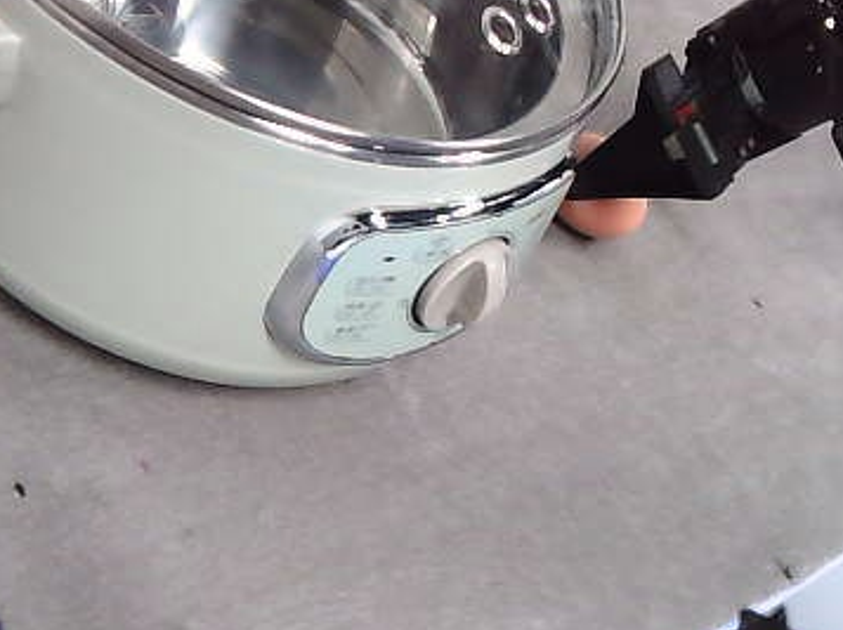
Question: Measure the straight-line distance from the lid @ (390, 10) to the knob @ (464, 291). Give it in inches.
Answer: 6.6 inches

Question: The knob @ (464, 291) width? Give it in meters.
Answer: 0.034 meters

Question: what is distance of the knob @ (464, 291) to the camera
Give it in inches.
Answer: 13.8 inches

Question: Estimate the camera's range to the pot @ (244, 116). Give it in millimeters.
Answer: 284 millimeters

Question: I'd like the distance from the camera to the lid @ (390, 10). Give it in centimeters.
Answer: 45.1 centimeters

